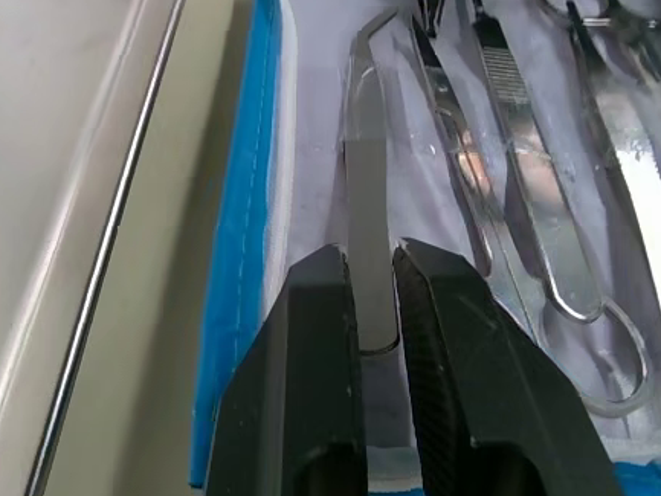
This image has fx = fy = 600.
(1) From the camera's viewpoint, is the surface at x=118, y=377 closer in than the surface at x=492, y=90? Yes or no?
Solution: yes
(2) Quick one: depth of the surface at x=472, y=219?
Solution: 12.8 cm
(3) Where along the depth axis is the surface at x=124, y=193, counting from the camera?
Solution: 12.2 cm
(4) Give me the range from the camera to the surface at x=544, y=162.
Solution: 14.1 cm
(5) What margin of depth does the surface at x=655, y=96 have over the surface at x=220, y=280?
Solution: 4.2 cm
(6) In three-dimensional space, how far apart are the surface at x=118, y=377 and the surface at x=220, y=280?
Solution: 4.2 cm
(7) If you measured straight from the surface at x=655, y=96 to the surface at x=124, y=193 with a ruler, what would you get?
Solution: 13.4 cm
